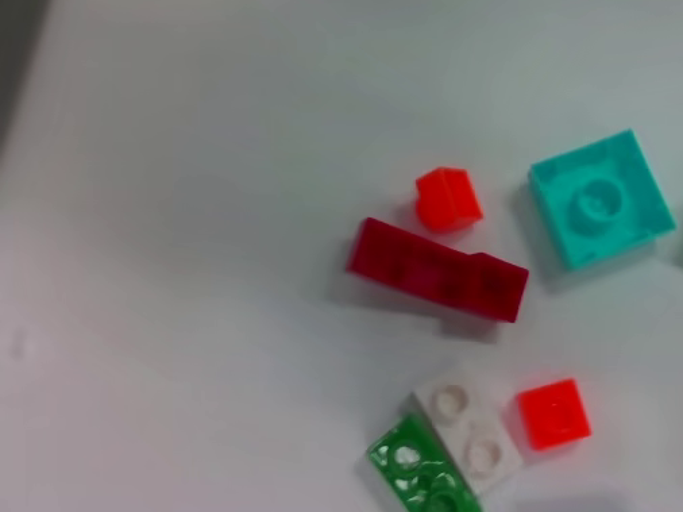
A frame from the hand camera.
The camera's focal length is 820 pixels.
Input: If y grows downward from the top of the photo, does the teal square block at column 598, row 196 have a smaller y than the dark red bar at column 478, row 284?
Output: Yes.
Input: To close the gap between the dark red bar and the teal square block at column 598, row 196 by moving only the teal square block at column 598, row 196, which way should the arm slide it in the image, left or right?
Output: Left.
Input: Suppose the image were accidentally flipped horizontally. Would the teal square block at column 598, row 196 then show up to the right or left of the dark red bar?
Output: Left.
Input: Would shoving the white block at column 473, row 432 rightward bring it closer to the middle of the picture?
Output: No.
Input: Cropping away the half of the image with the white block at column 473, row 432, which half would be kept, left or right?
Output: Left.
